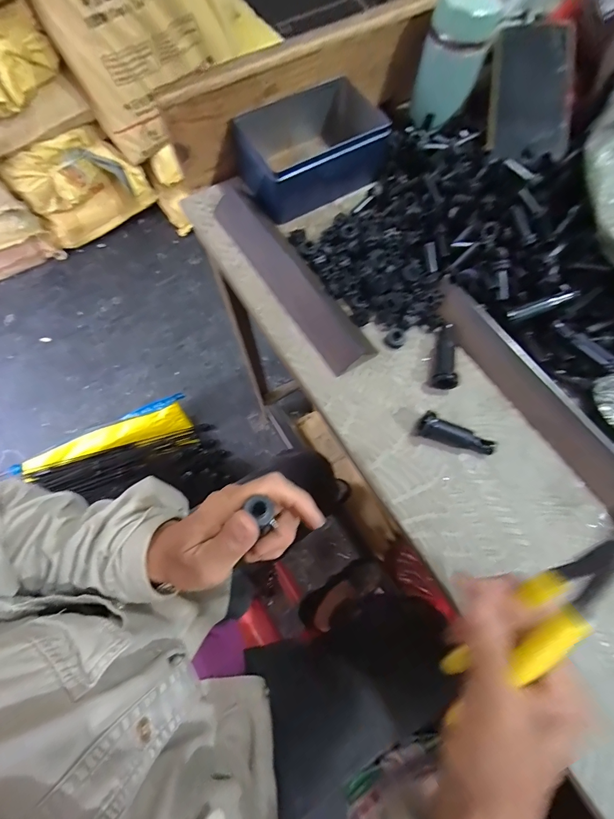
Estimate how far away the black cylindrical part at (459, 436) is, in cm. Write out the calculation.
Opposite edges: (417, 421), (496, 446)
True span ≈ 7.3 cm
Span in the image = √((496 − 417)² + (446 − 421)²) = 83 px
Focal length ≈ 370 px
Depth = focal length × true span ÷ span in the image = 370 × 7.3 ÷ 83 = 32.5 cm
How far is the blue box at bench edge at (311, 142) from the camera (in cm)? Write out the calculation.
Opposite edges: (242, 180), (386, 115)
True span ≈ 17.6 cm
Span in the image = √((386 − 242)² + (180 − 115)²) = 158 px
Depth = focal length × true span ÷ span in the image = 370 × 17.6 ÷ 158 = 41.2 cm
